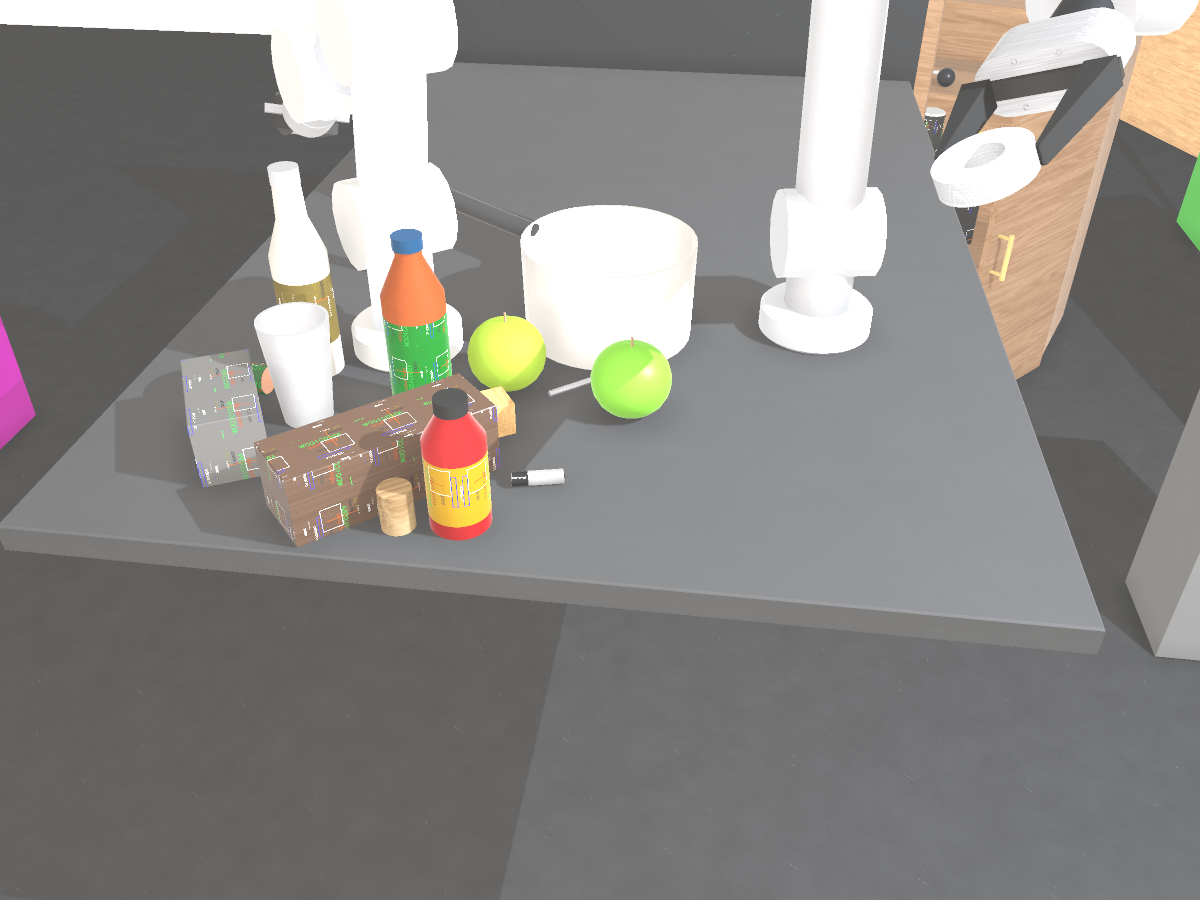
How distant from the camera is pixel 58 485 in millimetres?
1009

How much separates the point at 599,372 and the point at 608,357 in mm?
18

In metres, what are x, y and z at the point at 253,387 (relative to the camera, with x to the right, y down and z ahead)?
(-0.333, -0.060, 1.022)

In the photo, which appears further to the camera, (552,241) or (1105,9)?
(552,241)

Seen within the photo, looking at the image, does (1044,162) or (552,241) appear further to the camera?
(552,241)

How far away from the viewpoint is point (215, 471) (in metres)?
1.001

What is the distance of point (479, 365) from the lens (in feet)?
3.642

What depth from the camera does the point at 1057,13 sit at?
2.735 ft

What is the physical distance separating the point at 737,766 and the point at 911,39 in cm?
139.9

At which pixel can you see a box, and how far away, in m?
[355,458], 0.925 m

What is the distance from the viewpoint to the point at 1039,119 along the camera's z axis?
7.178 feet

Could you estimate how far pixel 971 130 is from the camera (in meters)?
0.808

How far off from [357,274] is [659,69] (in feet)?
3.388

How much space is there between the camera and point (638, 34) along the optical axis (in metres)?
2.113

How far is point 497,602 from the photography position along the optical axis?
2.032m

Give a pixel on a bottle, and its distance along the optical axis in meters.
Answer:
(456,468), 0.900 meters

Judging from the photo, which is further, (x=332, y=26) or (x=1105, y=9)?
(x=332, y=26)

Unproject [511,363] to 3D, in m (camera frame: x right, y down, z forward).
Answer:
(-0.092, -0.090, 1.101)

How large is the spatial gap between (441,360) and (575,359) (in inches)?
7.21
